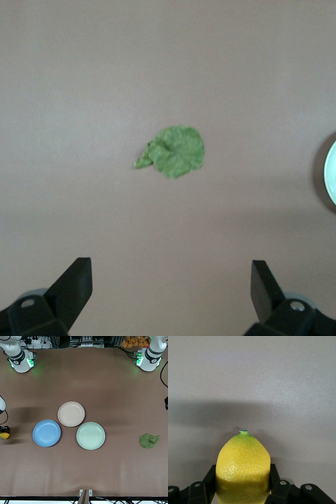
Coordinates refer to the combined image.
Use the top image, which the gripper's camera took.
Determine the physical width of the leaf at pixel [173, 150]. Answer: 11.8 cm
